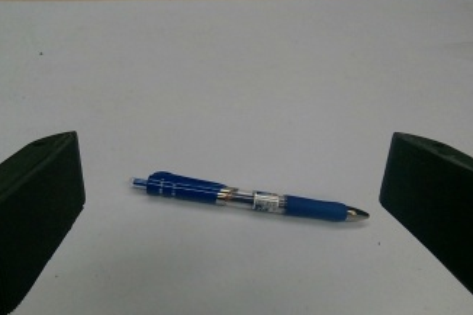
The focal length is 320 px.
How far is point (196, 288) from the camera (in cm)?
16.6
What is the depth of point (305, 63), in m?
0.33
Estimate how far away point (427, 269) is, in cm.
18.9
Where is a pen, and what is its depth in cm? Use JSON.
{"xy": [166, 185], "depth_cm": 19.9}
